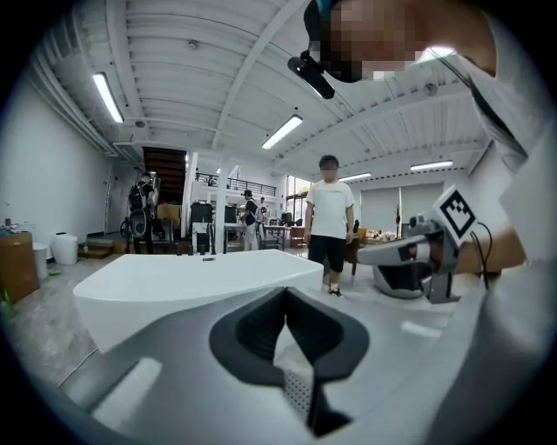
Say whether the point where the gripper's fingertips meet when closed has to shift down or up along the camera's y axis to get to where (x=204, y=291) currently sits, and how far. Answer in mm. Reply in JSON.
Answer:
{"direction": "down", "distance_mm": 244}

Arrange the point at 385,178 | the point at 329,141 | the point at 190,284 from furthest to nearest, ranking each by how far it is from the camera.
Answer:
the point at 385,178, the point at 329,141, the point at 190,284

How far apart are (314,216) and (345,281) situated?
1.24 m

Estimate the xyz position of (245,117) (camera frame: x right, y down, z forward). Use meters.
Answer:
(-0.688, -1.994, 2.056)

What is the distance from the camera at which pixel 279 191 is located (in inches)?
217.92

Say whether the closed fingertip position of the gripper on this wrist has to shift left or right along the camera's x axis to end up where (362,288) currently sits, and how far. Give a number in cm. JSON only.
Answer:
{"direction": "right", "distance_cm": 109.7}

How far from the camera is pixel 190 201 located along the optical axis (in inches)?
149.55

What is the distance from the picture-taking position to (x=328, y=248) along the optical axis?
132.0 cm

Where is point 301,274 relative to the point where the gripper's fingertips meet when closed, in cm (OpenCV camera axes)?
(11.0, 26.2, 66.2)

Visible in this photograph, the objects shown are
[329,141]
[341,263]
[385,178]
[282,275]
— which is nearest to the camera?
[282,275]

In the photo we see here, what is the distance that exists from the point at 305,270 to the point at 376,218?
524.7 cm

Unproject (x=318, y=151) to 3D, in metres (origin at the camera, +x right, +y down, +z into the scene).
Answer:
(0.977, -1.907, 3.201)

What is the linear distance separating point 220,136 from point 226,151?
47.1 centimetres

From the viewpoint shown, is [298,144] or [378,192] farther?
[378,192]

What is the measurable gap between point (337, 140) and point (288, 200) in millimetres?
3128

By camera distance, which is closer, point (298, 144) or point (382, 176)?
point (298, 144)

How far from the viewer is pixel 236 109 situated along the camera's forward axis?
1828 millimetres

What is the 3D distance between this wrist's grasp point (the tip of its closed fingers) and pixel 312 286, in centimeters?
83.5

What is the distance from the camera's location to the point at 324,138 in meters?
2.35

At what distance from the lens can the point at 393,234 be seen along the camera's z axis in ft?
13.32

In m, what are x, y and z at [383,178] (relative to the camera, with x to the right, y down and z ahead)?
(3.824, -1.683, 4.141)

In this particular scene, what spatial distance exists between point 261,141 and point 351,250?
308.3 centimetres

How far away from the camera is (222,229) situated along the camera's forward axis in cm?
304.8

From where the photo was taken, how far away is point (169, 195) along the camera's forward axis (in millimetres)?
3442

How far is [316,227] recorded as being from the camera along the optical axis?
1337 millimetres

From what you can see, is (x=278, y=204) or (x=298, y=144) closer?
(x=298, y=144)

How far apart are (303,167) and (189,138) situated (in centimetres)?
344.4
